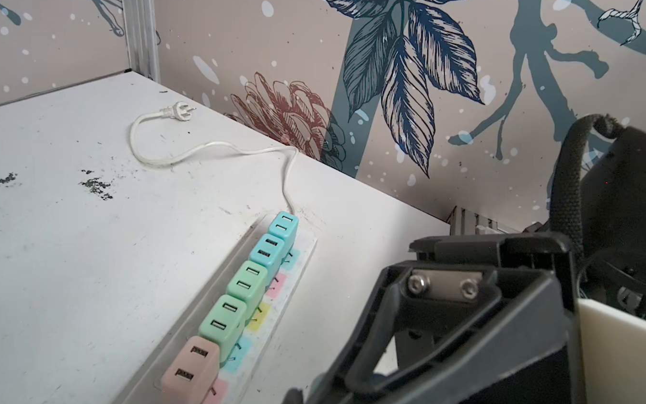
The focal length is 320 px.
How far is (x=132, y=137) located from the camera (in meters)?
0.547

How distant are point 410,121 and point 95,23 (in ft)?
1.979

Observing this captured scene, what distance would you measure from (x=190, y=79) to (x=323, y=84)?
317 millimetres

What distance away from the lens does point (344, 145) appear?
675 millimetres

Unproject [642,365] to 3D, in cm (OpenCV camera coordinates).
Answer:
(9.8, 4.7, 8.7)

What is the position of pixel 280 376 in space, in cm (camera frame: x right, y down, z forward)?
(-4.2, 16.7, 32.5)

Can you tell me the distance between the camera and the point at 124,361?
12.15 inches

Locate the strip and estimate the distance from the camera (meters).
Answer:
(292, 289), 0.376 meters

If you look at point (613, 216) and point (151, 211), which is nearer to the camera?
point (613, 216)

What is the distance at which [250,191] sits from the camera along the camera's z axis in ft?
1.738

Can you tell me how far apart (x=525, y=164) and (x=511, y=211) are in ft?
0.329

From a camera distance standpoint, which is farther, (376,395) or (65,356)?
(65,356)

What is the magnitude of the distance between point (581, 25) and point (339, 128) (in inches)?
16.06

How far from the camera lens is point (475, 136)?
562mm

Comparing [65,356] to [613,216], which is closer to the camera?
[613,216]

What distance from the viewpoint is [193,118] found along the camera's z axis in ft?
2.106

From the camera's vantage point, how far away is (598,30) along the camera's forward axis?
42.7 cm

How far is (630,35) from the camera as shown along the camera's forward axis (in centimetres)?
41.6
